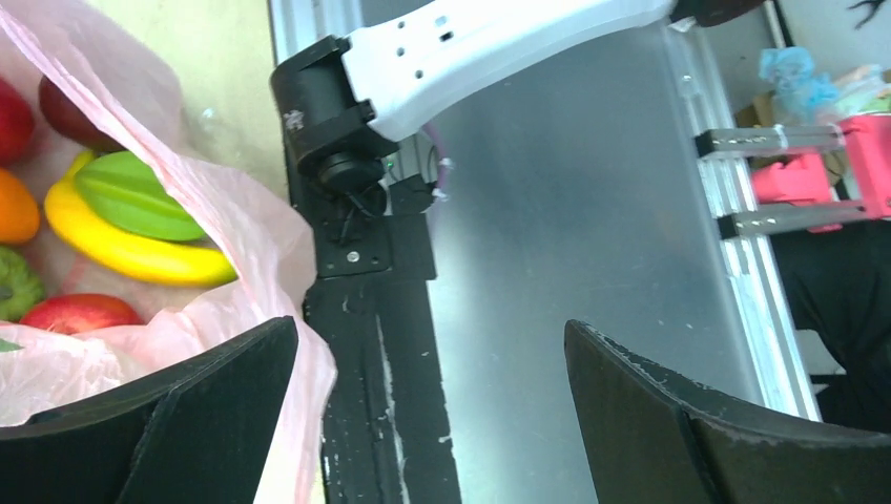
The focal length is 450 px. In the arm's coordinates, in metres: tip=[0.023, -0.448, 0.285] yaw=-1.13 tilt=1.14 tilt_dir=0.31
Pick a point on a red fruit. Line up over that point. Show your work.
Red fruit: at (73, 314)
Where the gripper would land: (351, 362)
Error right in the picture ~ -0.189 m
Error up in the picture ~ 0.024 m
Picture right, in the arm's axes = (cos(yaw), sin(yaw)) = (cos(-1.13), sin(-1.13)) = (0.427, -0.904)
Picture up, in the arm's axes = (-sin(yaw), cos(yaw)) = (0.904, 0.427)
Move = error right * picture right + error up * picture up = -0.189 * (0.427, -0.904) + 0.024 * (0.904, 0.427) = (-0.059, 0.181) m
Goal = tip + move = (0.023, -0.448) + (-0.059, 0.181) = (-0.036, -0.267) m
Distance to move = sqrt((-0.059)**2 + 0.181**2) = 0.190 m
Lined up to begin with (within 0.02 m)? 0.190 >= 0.02, so no
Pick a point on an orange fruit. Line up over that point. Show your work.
Orange fruit: at (20, 214)
Where the gripper would land: (351, 362)
Error right in the picture ~ -0.235 m
Error up in the picture ~ 0.091 m
Picture right, in the arm's axes = (cos(yaw), sin(yaw)) = (cos(-1.13), sin(-1.13)) = (0.427, -0.904)
Picture up, in the arm's axes = (-sin(yaw), cos(yaw)) = (0.904, 0.427)
Move = error right * picture right + error up * picture up = -0.235 * (0.427, -0.904) + 0.091 * (0.904, 0.427) = (-0.018, 0.251) m
Goal = tip + move = (0.023, -0.448) + (-0.018, 0.251) = (0.005, -0.197) m
Distance to move = sqrt((-0.018)**2 + 0.251**2) = 0.252 m
Lined up to begin with (within 0.02 m)? 0.252 >= 0.02, so no
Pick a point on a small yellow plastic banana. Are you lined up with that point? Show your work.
Small yellow plastic banana: at (156, 261)
Where the gripper would land: (351, 362)
Error right in the picture ~ -0.153 m
Error up in the picture ~ 0.069 m
Picture right, in the arm's axes = (cos(yaw), sin(yaw)) = (cos(-1.13), sin(-1.13)) = (0.427, -0.904)
Picture up, in the arm's axes = (-sin(yaw), cos(yaw)) = (0.904, 0.427)
Move = error right * picture right + error up * picture up = -0.153 * (0.427, -0.904) + 0.069 * (0.904, 0.427) = (-0.003, 0.168) m
Goal = tip + move = (0.023, -0.448) + (-0.003, 0.168) = (0.020, -0.280) m
Distance to move = sqrt((-0.003)**2 + 0.168**2) = 0.168 m
Lined up (within 0.02 m)? 0.168 >= 0.02, so no
